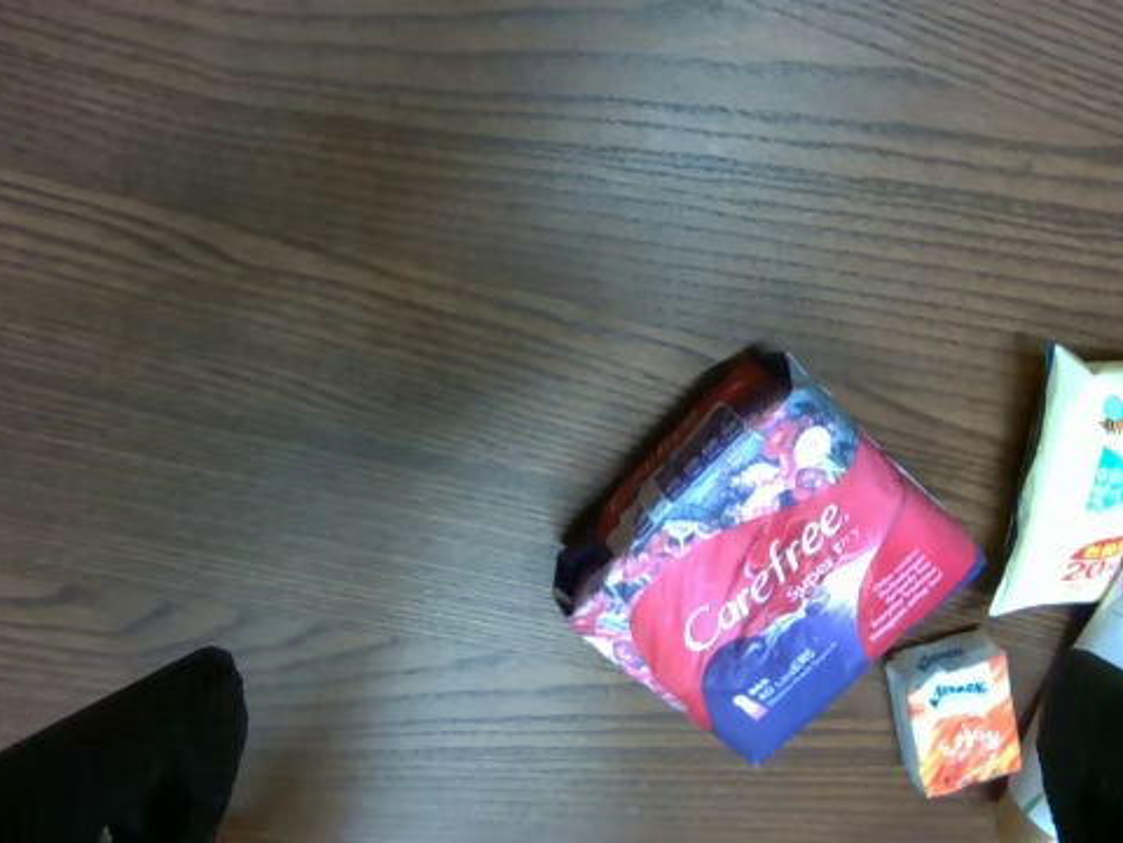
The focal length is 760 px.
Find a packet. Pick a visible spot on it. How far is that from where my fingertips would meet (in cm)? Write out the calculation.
Where the fingertips would meet: pixel (620, 692), depth ~ 9.5 cm
Packet: pixel (768, 551), depth ~ 27.6 cm
Forward = object depth - fingertip depth = 27.6 - 9.5 = 18.1 cm
Right of the fingertips ~ 5.2 cm
Down from the fingertips ~ 1.3 cm
Distance = sqrt(forward**2 + right**2 + down**2) = sqrt(18.1**2 + 5.2**2 + 1.3**2) = 18.9 cm
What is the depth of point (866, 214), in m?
0.300
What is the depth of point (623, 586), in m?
0.276
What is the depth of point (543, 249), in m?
0.290
